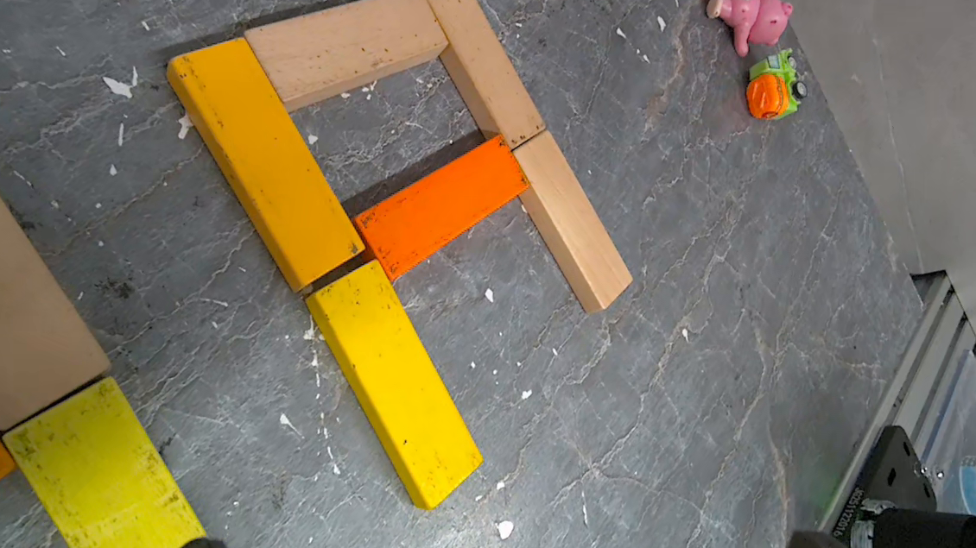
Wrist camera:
**Give an estimate of the distance between the pink toy located at x=749, y=13 and the orange crossbar located at x=444, y=207. (in centimetres)**
31.4 cm

**Would you mind estimating how wide the orange crossbar is? (in centimetres)**
2.8 cm

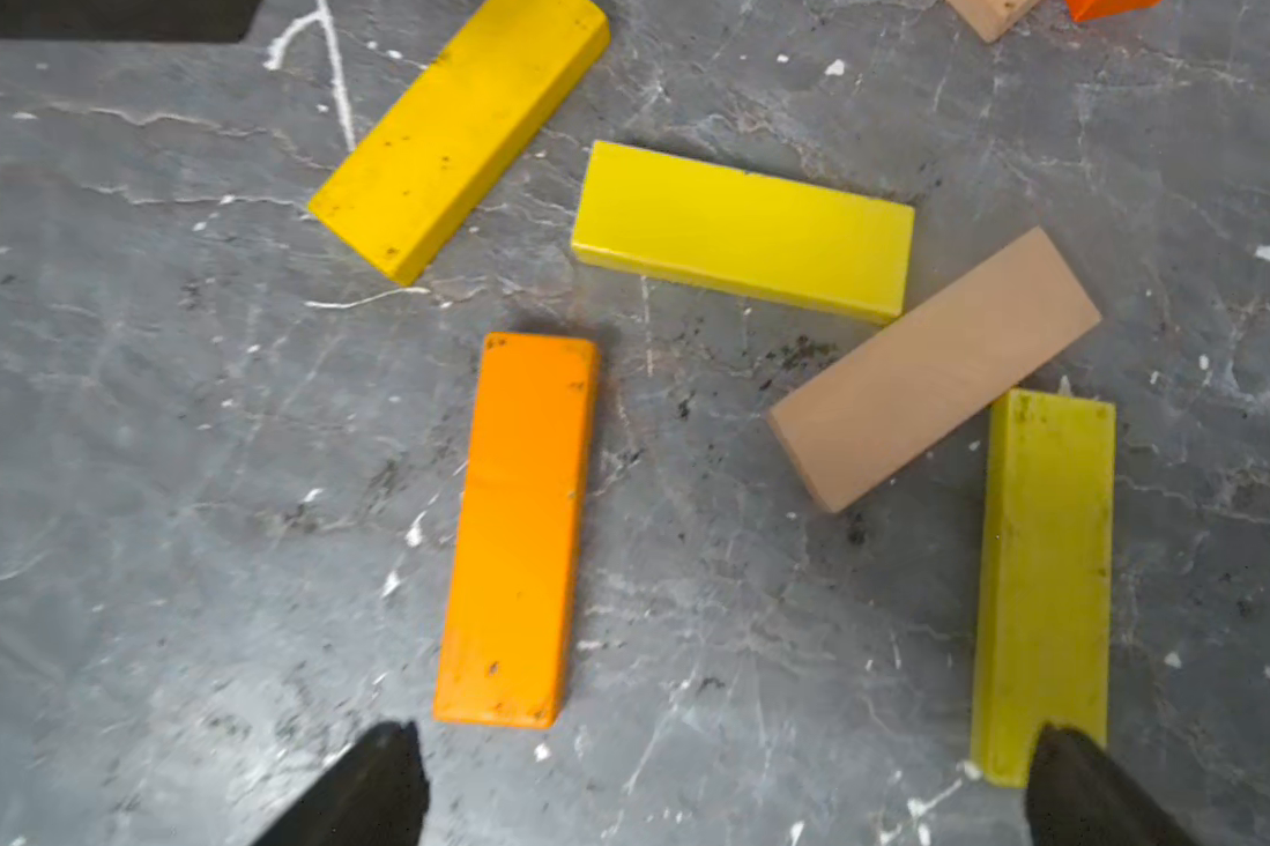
**Give an estimate of the distance between the olive-yellow block located at x=1047, y=571 and the orange block located at x=518, y=533. (in centimetres)**
13.2 cm

**Would you mind estimating how wide the orange block located at x=518, y=533 is? (in centimetres)**
3.0 cm

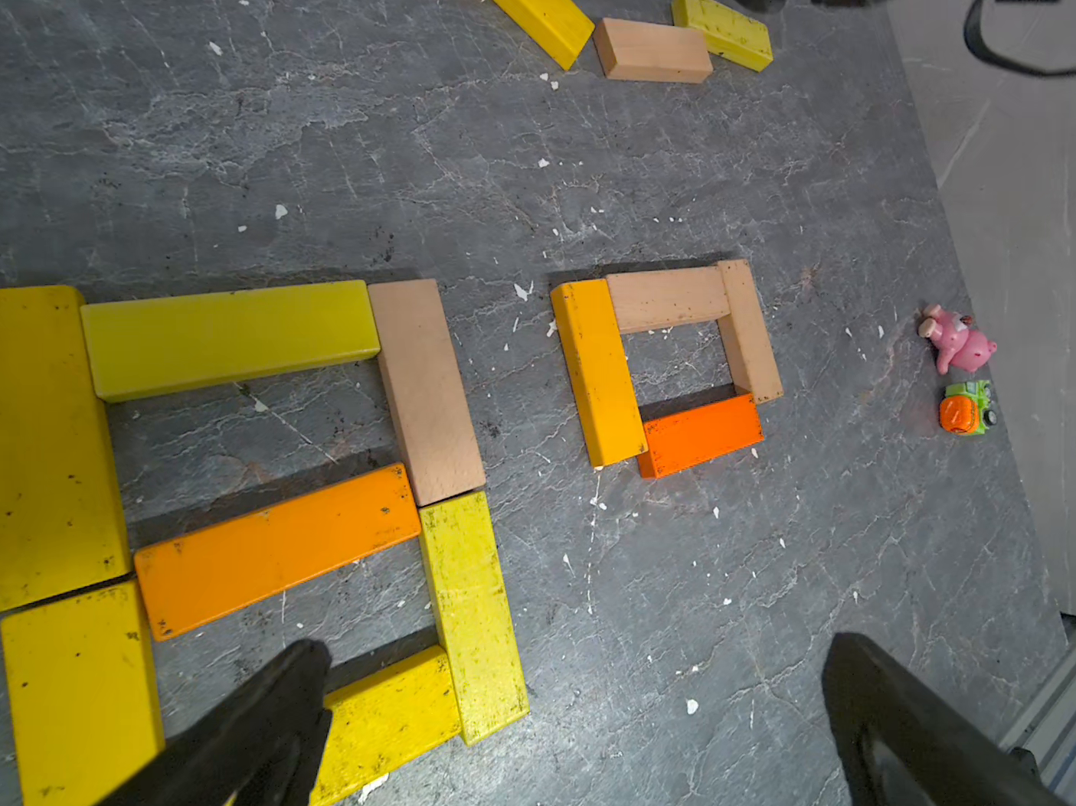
**Would you mind estimating how wide one of the building blocks is? (in centimetres)**
2.8 cm

